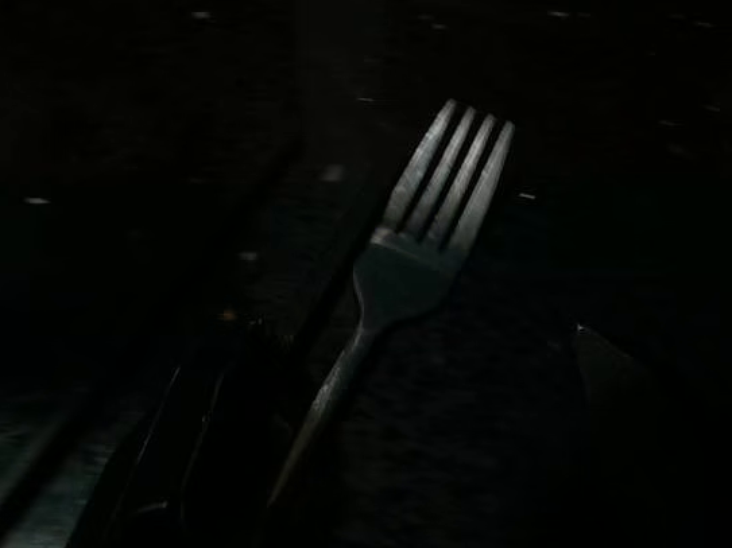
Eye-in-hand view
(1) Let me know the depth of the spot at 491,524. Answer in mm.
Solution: 103 millimetres, roughly.
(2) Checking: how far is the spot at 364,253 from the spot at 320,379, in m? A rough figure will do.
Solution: Straight line: 0.04 metres.
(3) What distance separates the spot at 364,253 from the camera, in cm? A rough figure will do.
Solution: Approximately 13 centimetres.
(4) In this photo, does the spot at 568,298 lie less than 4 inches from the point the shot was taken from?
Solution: No
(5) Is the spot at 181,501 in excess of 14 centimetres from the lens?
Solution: No
